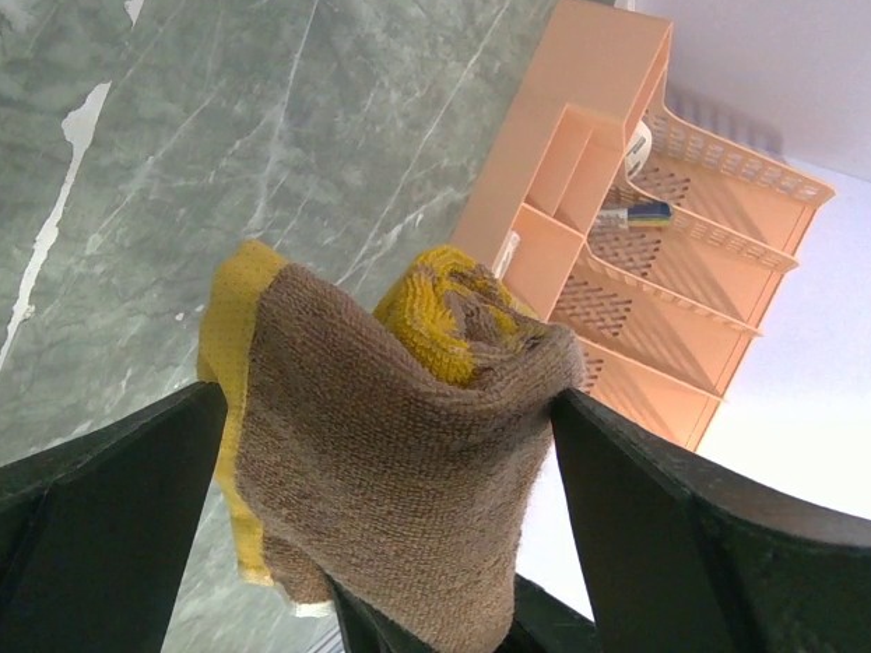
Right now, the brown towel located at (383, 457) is two centimetres from the gripper tips.
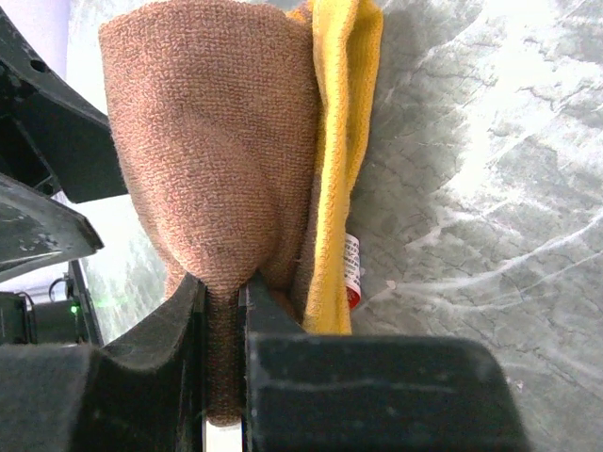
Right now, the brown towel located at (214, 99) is six centimetres from the gripper tips.
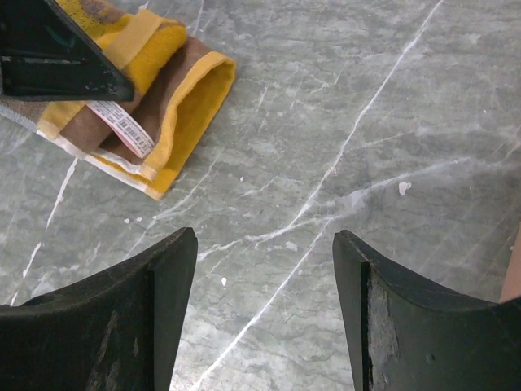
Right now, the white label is sixteen centimetres from the gripper tips.
